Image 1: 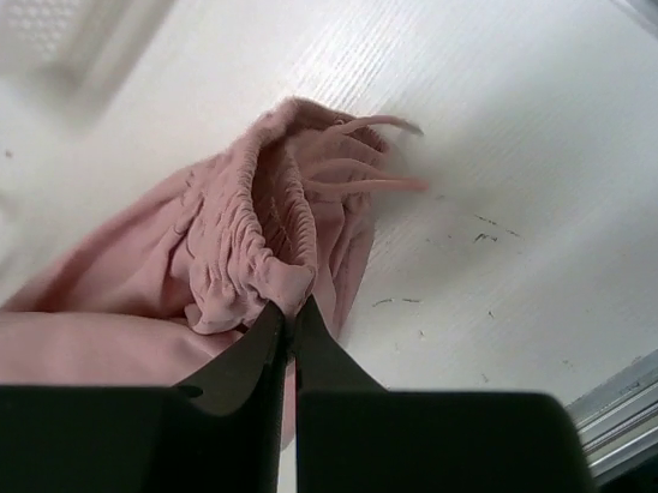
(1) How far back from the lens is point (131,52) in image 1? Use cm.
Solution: 37 centimeters
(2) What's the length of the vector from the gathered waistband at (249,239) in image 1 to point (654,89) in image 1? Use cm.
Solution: 26 centimeters
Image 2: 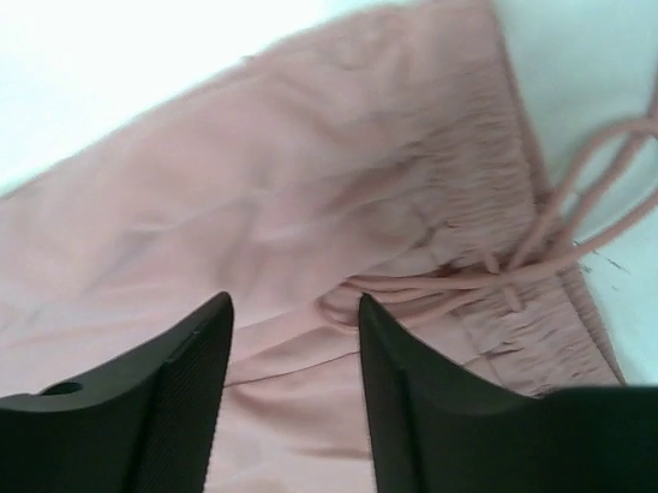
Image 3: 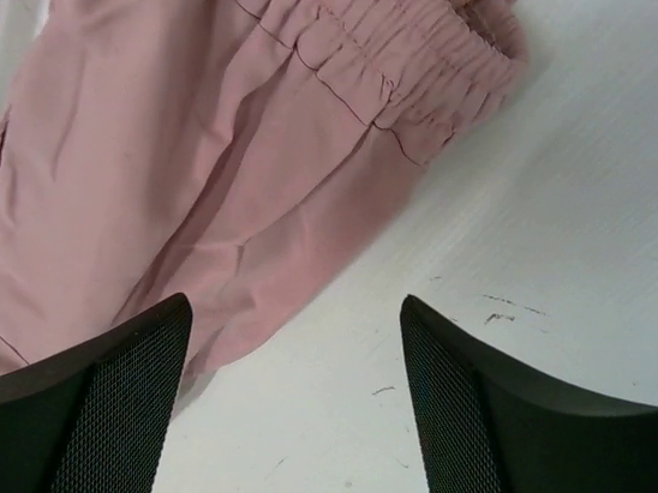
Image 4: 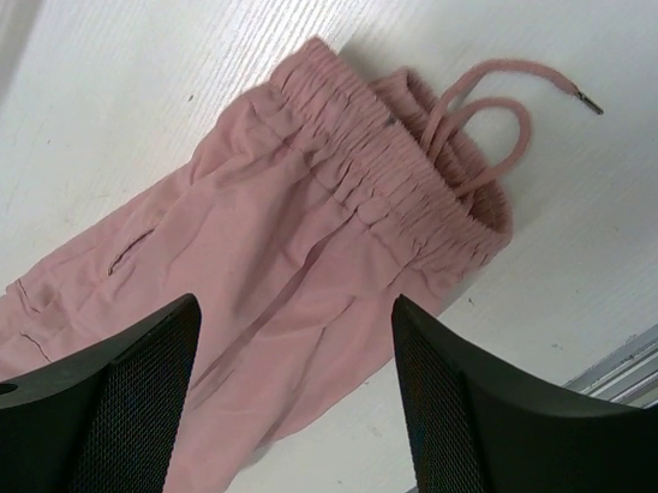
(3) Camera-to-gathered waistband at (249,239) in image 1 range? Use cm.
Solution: 15 centimeters
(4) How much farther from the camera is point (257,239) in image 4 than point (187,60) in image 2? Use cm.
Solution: 6 centimeters
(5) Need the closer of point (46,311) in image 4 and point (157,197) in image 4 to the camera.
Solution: point (157,197) in image 4
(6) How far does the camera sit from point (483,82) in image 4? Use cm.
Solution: 25 centimeters
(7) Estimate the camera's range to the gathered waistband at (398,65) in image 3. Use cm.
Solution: 16 centimeters
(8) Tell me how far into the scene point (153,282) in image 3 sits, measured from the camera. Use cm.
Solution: 23 centimeters
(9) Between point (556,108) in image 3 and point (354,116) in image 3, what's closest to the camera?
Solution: point (354,116) in image 3
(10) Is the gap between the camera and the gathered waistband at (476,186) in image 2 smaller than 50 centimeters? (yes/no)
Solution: yes
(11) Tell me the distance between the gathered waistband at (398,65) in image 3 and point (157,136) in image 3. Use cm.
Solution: 9 centimeters
